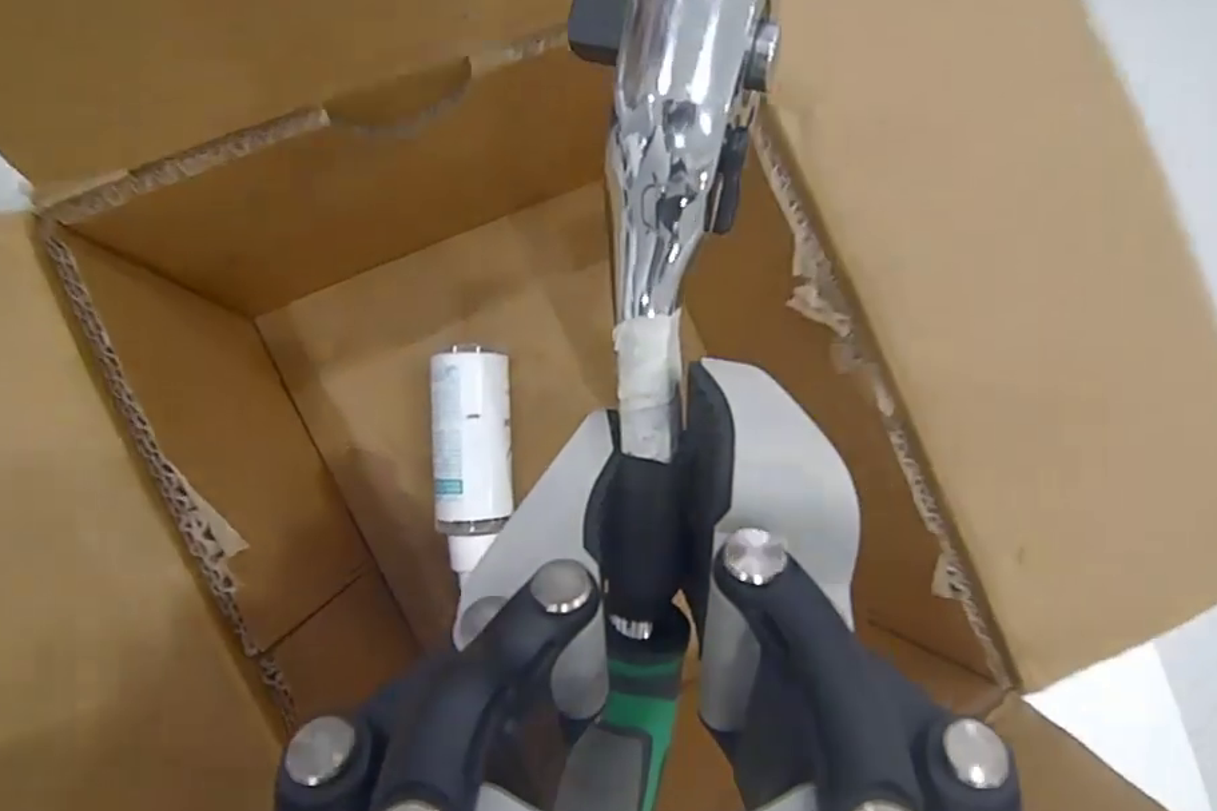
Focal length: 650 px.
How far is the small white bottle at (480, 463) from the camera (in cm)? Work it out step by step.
Real size ~ 3.8 cm
Opposite edges: (431, 465), (511, 462)
Size in the image = sqrt((511 - 431)**2 + (465 - 462)**2) = 80 px
Depth = focal length * real size / size in the image = 650 * 3.8 / 80 = 30.9 cm
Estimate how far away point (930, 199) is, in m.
0.24
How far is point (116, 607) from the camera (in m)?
0.17
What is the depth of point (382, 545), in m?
0.34
